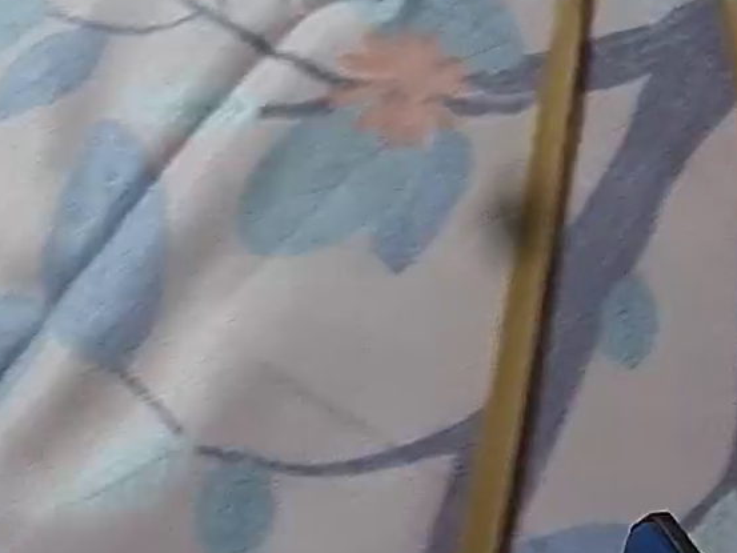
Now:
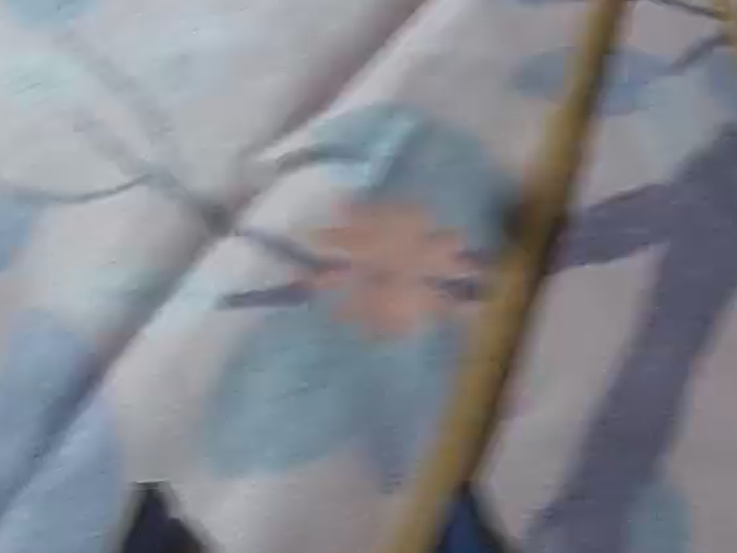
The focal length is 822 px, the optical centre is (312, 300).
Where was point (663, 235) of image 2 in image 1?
[647, 70]
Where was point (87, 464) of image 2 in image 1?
[141, 245]
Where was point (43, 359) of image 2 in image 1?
[108, 161]
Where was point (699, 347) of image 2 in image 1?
[673, 169]
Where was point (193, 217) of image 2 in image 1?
[239, 44]
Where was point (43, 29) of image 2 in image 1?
out of view
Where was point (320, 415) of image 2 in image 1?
[338, 206]
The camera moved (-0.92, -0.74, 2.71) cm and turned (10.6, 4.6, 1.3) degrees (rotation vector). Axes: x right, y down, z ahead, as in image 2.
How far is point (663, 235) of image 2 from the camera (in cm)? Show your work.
Match in image 1: (647, 70)
Lens distortion: too large to triangulate
Estimated depth ~ 14.9 cm
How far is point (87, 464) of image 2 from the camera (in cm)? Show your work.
Match in image 1: (141, 245)
Lens distortion: too large to triangulate
Estimated depth ~ 13.1 cm
